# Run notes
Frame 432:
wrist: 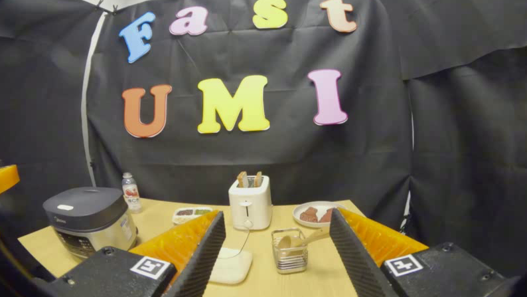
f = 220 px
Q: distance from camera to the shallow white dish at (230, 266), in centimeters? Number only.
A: 46.6
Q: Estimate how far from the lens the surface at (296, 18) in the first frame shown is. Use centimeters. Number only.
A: 98.6
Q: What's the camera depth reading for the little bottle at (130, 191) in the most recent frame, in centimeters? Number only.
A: 74.9
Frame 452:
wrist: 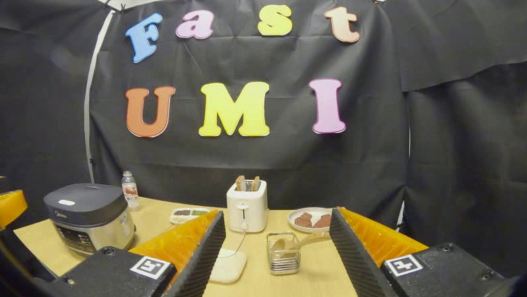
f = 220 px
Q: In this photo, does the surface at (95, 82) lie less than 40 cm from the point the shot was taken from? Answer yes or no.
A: No.
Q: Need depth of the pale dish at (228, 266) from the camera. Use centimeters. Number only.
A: 48.0
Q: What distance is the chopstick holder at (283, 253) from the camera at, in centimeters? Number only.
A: 47.0
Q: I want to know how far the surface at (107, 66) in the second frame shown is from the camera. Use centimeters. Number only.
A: 91.2
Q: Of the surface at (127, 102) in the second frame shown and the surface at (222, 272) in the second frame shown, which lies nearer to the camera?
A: surface at (222, 272) in the second frame shown
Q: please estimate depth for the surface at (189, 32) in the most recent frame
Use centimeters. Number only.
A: 99.7
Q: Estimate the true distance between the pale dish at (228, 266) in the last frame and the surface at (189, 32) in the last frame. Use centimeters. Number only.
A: 125.1
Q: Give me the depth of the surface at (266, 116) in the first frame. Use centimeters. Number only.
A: 101.9
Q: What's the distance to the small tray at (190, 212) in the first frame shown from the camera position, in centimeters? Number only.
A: 78.5
